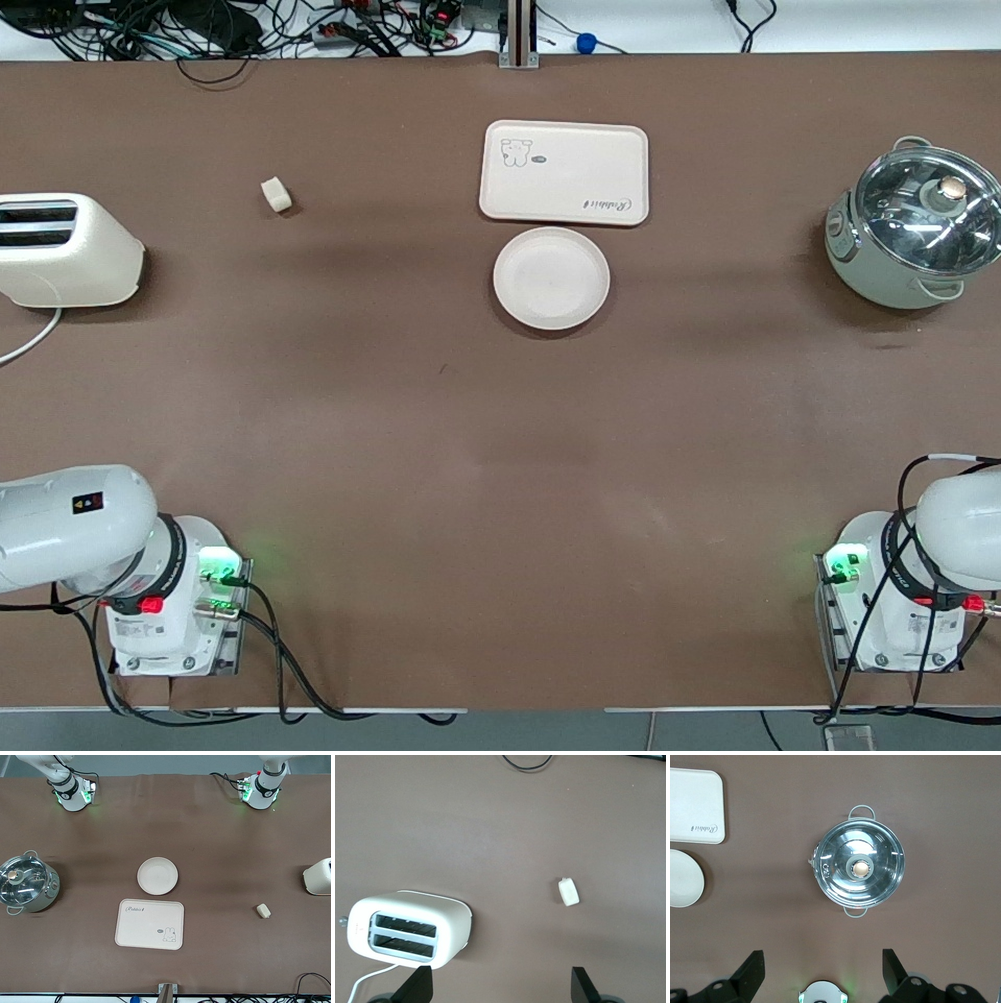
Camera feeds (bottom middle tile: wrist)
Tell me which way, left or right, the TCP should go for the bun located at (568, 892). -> right
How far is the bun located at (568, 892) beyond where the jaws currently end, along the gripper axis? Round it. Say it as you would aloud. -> forty centimetres
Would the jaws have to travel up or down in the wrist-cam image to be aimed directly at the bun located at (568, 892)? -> up
